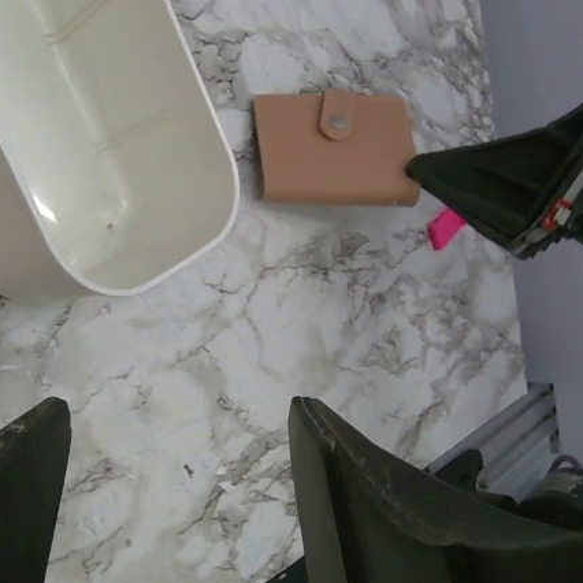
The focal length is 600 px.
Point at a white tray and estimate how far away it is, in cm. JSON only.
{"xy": [41, 92], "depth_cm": 28.5}
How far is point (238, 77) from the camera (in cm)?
38.4
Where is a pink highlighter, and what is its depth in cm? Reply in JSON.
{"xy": [441, 226], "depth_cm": 55.5}
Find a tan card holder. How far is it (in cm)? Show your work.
Location: (335, 143)
Edge pixels: (259, 147), (413, 147)
Span in the image = 413 − 259 = 154 px
Actual span ≈ 10.4 cm
Depth = focal length × actual span / span in the image = 600 × 10.4 / 154 = 40.5 cm
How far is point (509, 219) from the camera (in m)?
0.362
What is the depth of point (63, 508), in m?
0.288
